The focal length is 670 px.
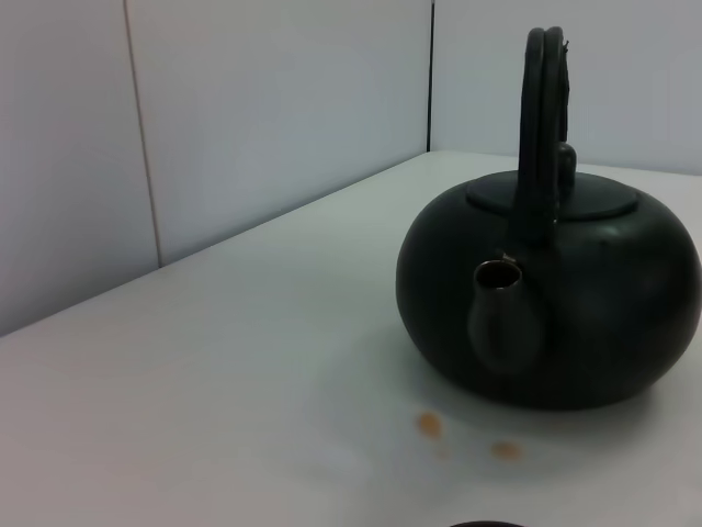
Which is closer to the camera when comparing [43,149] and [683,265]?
[683,265]

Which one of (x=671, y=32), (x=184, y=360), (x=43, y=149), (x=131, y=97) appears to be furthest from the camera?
(x=671, y=32)

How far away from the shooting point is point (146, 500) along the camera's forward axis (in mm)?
254

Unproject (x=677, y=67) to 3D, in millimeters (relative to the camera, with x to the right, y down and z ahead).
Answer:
(315, -187, 636)

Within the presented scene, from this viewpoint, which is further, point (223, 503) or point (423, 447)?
point (423, 447)

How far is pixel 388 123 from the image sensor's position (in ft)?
2.316

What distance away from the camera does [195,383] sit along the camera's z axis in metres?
0.329

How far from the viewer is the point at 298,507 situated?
24.7cm

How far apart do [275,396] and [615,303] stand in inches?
6.13

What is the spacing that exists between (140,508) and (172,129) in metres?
0.287

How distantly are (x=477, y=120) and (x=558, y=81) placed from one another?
516 mm

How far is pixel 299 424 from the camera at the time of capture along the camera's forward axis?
0.968 ft

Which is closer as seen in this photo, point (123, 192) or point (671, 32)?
point (123, 192)

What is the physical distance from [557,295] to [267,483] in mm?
133

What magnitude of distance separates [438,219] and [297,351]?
108mm

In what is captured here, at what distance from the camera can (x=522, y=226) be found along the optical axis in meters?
0.265

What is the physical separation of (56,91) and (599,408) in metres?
0.336

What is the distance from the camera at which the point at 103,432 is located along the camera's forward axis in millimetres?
295

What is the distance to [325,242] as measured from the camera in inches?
20.18

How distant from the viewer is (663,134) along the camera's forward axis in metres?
0.665

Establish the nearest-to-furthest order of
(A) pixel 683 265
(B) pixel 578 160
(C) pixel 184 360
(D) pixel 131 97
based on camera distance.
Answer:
(A) pixel 683 265 < (C) pixel 184 360 < (D) pixel 131 97 < (B) pixel 578 160

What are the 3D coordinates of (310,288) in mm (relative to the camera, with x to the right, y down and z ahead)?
(-21, 15, 433)

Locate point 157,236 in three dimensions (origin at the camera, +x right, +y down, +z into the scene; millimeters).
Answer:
(-132, -21, 476)
